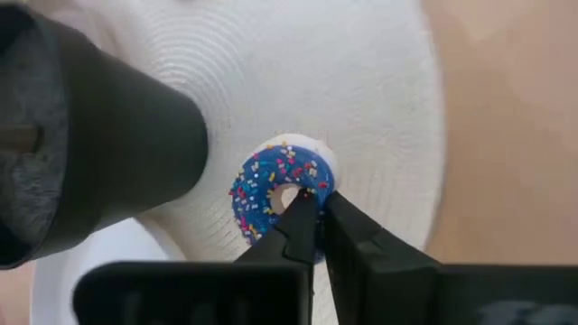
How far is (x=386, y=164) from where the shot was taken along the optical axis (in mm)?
153

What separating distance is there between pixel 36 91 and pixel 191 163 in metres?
0.086

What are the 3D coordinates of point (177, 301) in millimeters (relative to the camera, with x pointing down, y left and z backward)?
(17, 14, -36)

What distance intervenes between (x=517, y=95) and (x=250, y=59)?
14.6 cm

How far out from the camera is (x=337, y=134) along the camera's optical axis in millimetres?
165

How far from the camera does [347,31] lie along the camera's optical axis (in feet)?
0.534

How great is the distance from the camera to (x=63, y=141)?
0.113 m

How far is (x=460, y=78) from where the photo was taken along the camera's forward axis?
0.466ft

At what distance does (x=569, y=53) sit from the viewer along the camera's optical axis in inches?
4.91

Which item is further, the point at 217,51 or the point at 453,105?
the point at 217,51

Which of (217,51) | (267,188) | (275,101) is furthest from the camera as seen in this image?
(217,51)

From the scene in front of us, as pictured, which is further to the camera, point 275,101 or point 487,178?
point 275,101

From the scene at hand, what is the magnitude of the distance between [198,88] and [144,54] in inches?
2.67

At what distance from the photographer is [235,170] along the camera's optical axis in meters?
0.195

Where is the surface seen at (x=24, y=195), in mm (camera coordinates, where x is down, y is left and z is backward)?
(17, 135, -148)

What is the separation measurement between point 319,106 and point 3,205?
7.08 inches

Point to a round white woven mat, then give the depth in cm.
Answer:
(362, 81), 15.9 cm

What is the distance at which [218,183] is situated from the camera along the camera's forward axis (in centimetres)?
20.1

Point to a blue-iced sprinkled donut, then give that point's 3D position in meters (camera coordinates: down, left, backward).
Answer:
(266, 194), at (0.012, 0.008, -0.110)
